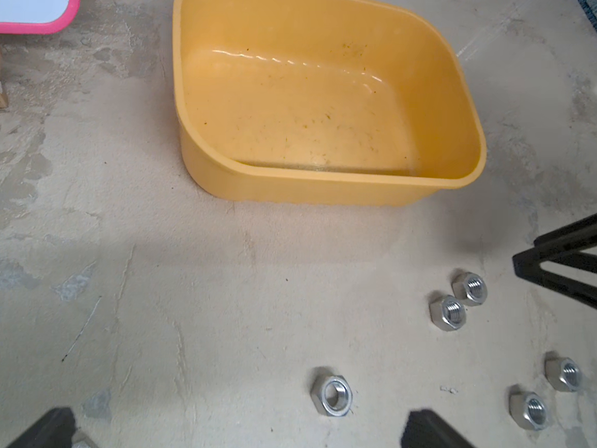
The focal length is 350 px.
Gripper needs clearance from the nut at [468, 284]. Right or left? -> Left.
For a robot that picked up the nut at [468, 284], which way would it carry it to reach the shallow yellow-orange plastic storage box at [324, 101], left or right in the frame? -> Left.
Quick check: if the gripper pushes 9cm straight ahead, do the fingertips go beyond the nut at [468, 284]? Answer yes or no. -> No.
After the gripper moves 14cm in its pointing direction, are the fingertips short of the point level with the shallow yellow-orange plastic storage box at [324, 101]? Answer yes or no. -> Yes.
